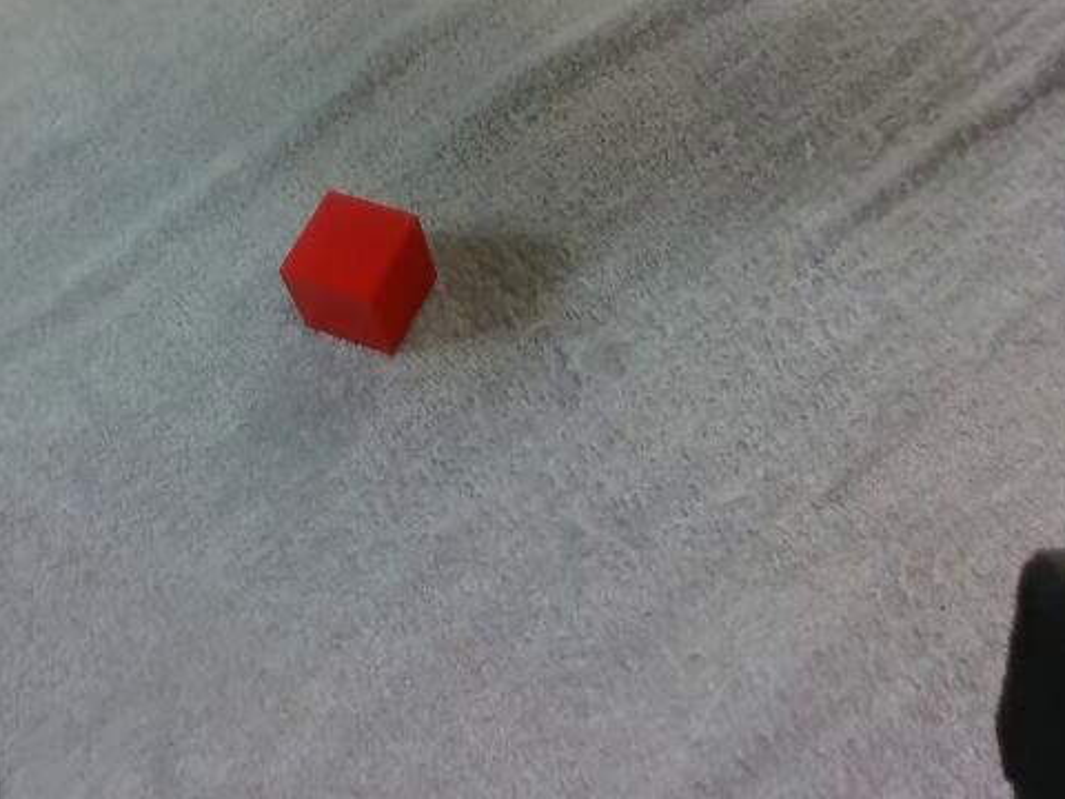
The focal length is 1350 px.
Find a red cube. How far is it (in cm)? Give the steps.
Location: (358, 271)
Opposite edges: (298, 239), (423, 301)
Size in the image = √((423 − 298)² + (301 − 239)²) = 140 px
Real size ≈ 5.4 cm
Depth = focal length × real size ÷ size in the image = 1350 × 5.4 ÷ 140 = 52.1 cm
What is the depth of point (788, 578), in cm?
43.8
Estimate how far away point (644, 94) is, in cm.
56.5
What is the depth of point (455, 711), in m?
0.426
